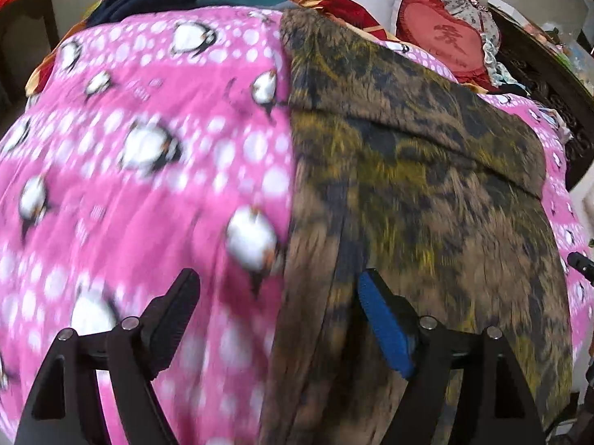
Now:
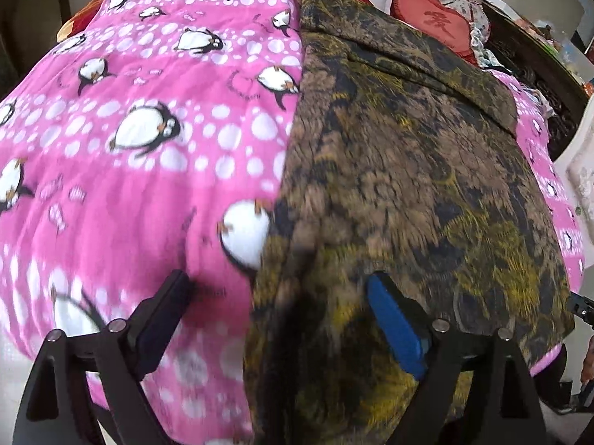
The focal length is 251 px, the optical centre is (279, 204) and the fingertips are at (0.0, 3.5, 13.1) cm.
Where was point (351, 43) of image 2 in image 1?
[363, 125]
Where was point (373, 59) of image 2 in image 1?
[391, 148]
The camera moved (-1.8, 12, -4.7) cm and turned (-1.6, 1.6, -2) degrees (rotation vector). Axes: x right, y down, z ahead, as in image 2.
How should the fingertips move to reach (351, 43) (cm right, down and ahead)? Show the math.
Match in image 1: (363, 125)
Lens distortion: too large to triangulate
Estimated depth: about 24.2 cm
Right of the camera: about 8.5 cm
Down from the camera: about -19.0 cm
From the fingertips = (right, down, depth) - fingertips = (8.5, -19.0, 24.2) - (0.0, 3.5, 13.1) = (8.5, -22.5, 11.1) cm
Between the fingers? no
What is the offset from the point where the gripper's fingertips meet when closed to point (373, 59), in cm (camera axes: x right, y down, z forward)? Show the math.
Match in image 1: (391, 148)
Lens distortion: too large to triangulate
Estimated depth: about 24.4 cm
Right of the camera: about 10.9 cm
Down from the camera: about -17.0 cm
From the fingertips = (right, down, depth) - fingertips = (10.9, -17.0, 24.4) - (0.0, 3.5, 13.1) = (10.9, -20.5, 11.3) cm
Between the fingers? no
